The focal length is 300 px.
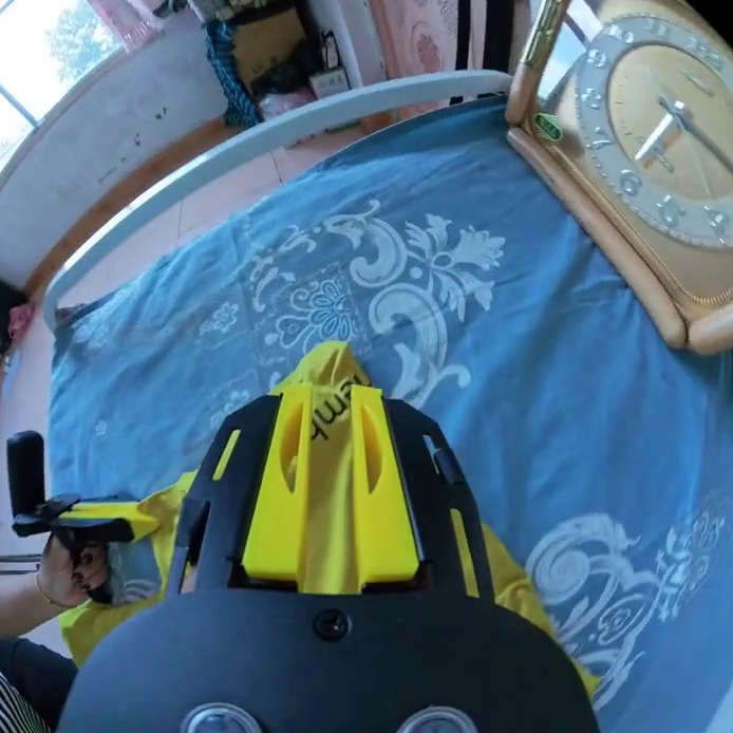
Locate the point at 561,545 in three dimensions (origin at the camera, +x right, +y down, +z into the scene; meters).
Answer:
(0.188, 0.159, 0.211)

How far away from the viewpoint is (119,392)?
35.2 cm

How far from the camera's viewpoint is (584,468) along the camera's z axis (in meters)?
0.231

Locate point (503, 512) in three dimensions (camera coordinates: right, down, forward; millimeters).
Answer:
(128, 129, 234)

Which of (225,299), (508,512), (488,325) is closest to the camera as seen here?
(508,512)

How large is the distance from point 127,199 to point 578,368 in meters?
3.364

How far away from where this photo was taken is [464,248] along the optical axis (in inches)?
13.02

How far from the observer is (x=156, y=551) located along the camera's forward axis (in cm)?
25.9

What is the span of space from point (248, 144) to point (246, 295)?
0.227 m

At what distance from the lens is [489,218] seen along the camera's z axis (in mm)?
340

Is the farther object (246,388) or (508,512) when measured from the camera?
(246,388)

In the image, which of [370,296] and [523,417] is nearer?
[523,417]

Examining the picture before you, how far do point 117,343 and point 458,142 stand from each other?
65.1 centimetres

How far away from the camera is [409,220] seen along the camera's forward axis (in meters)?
0.358

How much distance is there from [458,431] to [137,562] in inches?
17.03

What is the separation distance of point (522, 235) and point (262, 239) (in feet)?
1.145

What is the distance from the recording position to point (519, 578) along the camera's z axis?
0.205 meters

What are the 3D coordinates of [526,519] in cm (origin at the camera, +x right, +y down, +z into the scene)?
(15.1, 13.4, 22.7)

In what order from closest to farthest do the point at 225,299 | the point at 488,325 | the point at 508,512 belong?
1. the point at 508,512
2. the point at 488,325
3. the point at 225,299

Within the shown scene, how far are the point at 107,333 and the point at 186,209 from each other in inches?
64.51

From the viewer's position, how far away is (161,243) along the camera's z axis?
4.835 feet

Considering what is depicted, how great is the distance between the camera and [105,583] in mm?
243

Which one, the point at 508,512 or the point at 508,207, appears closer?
the point at 508,512
